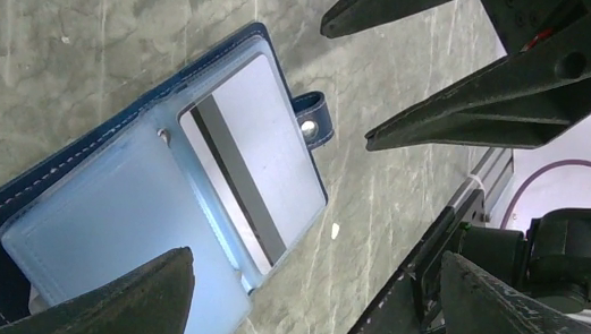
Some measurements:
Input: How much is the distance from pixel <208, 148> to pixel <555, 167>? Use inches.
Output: It comes to 22.8in.
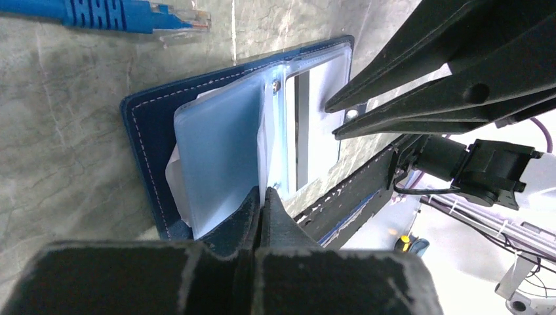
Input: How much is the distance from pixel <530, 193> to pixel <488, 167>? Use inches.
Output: It comes to 2.1in.
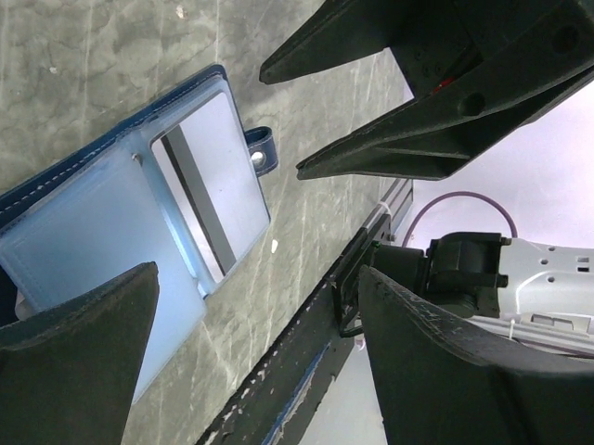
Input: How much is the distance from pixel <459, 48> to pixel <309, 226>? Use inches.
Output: It comes to 7.4in.
